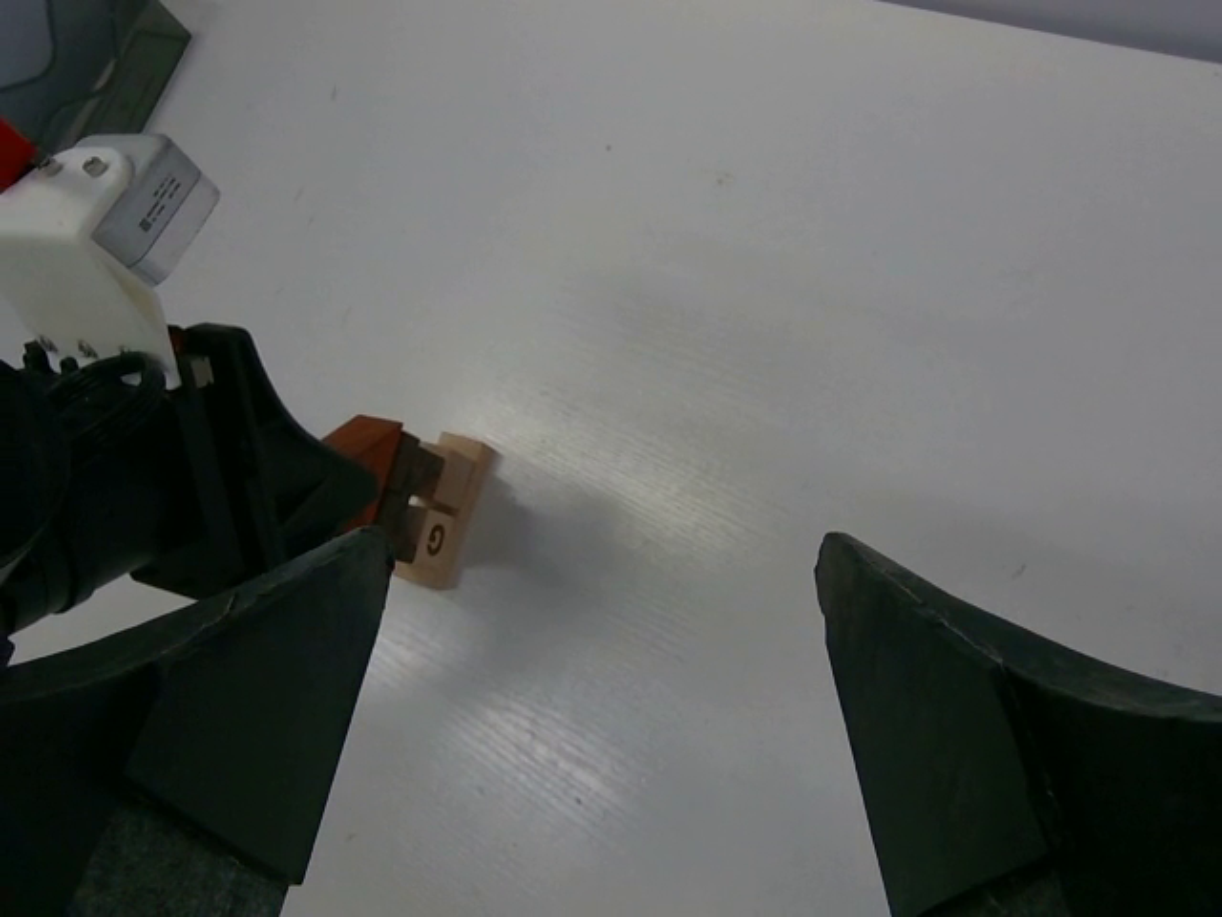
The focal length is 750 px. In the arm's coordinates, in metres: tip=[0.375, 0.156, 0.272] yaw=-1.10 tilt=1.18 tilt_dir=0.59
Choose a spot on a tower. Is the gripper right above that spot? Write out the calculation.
Tower: pixel (443, 520)
Going straight down, the gripper lands at: (757, 627)
Gap right in the image ≈ -0.168 m
Gap up in the image ≈ 0.058 m
Image right, in the arm's axes = (cos(yaw), sin(yaw)) = (cos(-1.10), sin(-1.10)) = (0.454, -0.891)
Image up, in the arm's axes = (-sin(yaw), cos(yaw)) = (0.891, 0.454)
Move = gap right × image right + gap up × image up = -0.168 × (0.454, -0.891) + 0.058 × (0.891, 0.454) = (-0.025, 0.176) m
Target = tip + move = (0.375, 0.156) + (-0.025, 0.176) = (0.350, 0.332) m
Distance to move = √((-0.025)² + 0.176²) = 0.178 m
Lined up (within 0.02 m)? 0.178 ≥ 0.02, so no
